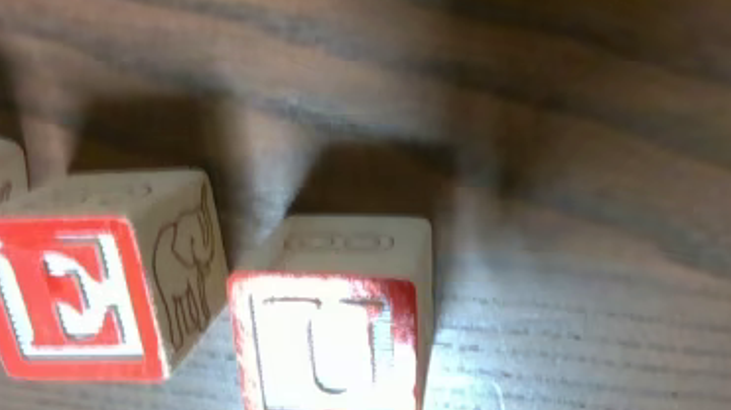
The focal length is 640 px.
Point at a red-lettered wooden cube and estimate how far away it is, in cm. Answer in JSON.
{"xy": [97, 261], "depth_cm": 10.0}
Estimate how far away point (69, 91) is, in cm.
12.0
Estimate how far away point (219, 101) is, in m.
0.118
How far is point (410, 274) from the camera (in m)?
0.100
